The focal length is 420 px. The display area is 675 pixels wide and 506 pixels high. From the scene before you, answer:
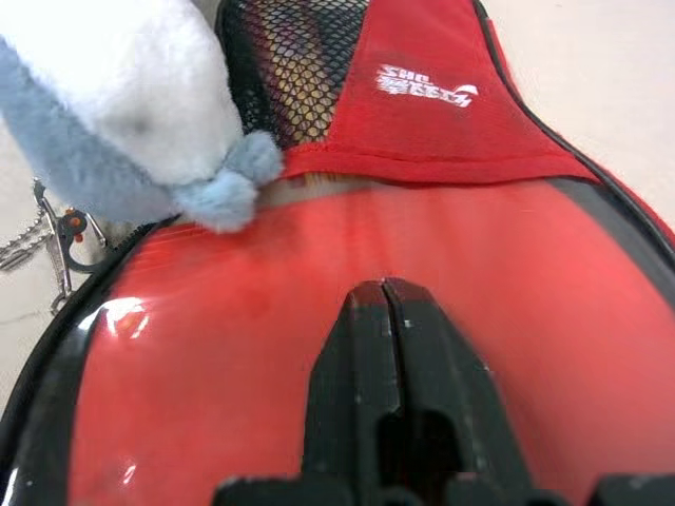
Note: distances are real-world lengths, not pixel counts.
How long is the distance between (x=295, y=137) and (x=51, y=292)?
79 mm

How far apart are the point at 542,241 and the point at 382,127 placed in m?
0.057

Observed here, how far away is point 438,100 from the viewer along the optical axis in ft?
0.444

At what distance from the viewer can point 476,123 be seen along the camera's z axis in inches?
5.28

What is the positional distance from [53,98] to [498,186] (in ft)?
0.377

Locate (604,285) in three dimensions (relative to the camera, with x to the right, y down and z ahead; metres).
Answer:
(0.073, 0.008, 0.110)

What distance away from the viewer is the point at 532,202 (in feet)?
0.405

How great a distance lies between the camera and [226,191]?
96 mm

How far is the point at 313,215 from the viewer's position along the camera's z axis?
0.378ft

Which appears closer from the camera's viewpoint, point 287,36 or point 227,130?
point 227,130

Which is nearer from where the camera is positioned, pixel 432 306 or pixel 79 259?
pixel 432 306

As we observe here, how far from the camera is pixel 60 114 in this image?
3.29 inches

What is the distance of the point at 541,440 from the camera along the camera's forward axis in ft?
0.294

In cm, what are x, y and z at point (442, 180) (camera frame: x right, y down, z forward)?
(3.2, -2.2, 12.2)

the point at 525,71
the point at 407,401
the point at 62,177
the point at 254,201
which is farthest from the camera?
the point at 525,71

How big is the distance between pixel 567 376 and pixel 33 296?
137 mm

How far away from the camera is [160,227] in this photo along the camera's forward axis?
0.115 meters

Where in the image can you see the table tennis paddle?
(315,358)
